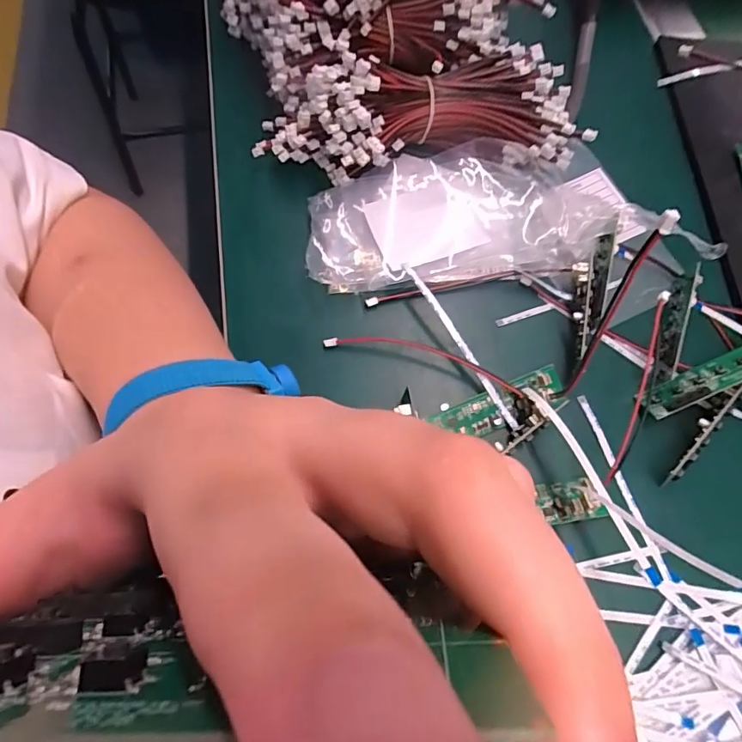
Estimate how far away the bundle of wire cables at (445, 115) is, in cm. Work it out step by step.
Endpoints: (252, 154), (570, 121)
Actual span ≈ 20.1 cm
Span in the image = √((570 − 252)² + (154 − 121)²) = 320 px
Focal length ≈ 500 px
Distance = focal length × actual span / span in the image = 500 × 20.1 / 320 = 31.4 cm
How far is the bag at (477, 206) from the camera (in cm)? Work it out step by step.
Endpoints: (306, 246), (649, 212)
Actual span ≈ 21.3 cm
Span in the image = √((649 − 306)² + (246 − 212)²) = 345 px
Distance = focal length × actual span / span in the image = 500 × 21.3 / 345 = 30.9 cm
